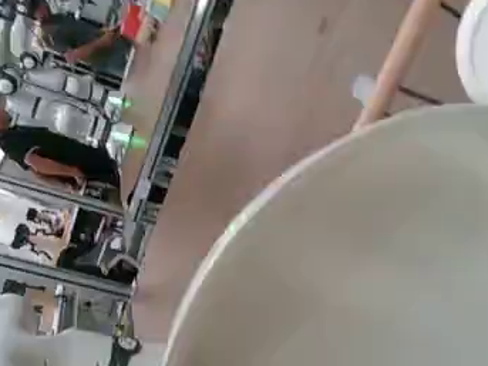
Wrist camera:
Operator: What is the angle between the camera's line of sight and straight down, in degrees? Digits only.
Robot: 71
